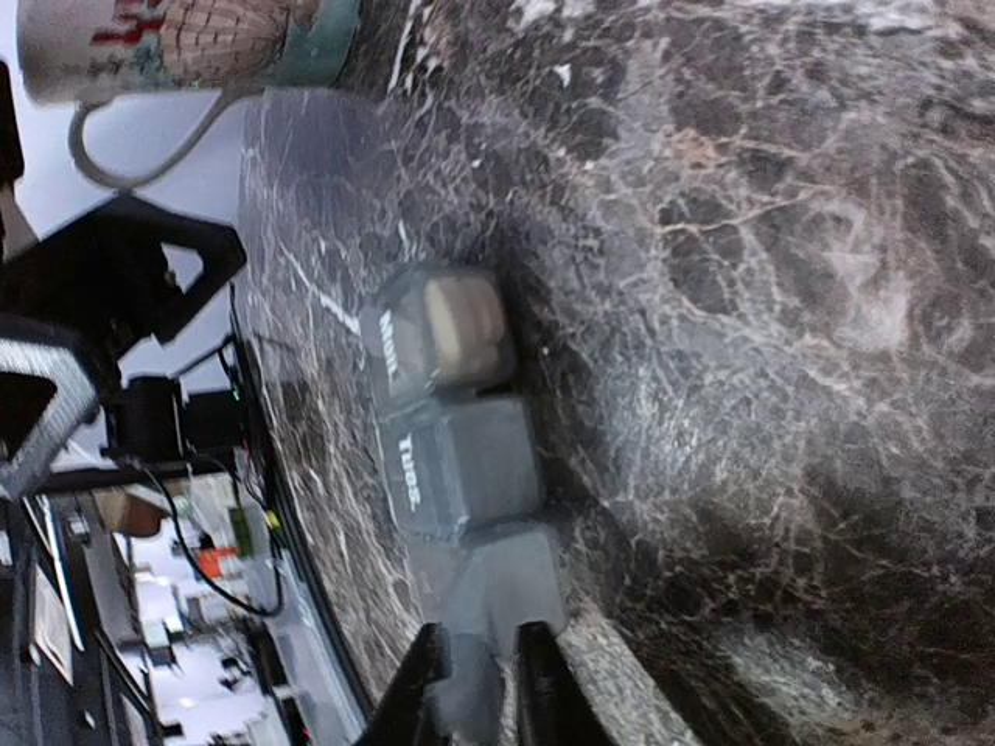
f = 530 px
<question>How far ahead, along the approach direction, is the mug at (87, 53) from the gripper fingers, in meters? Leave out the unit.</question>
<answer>0.111</answer>
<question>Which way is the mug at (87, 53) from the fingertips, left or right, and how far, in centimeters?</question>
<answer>left by 14.8</answer>
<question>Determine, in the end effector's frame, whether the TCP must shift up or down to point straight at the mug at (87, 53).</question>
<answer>up</answer>
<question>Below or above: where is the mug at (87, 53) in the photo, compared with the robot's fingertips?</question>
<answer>above</answer>
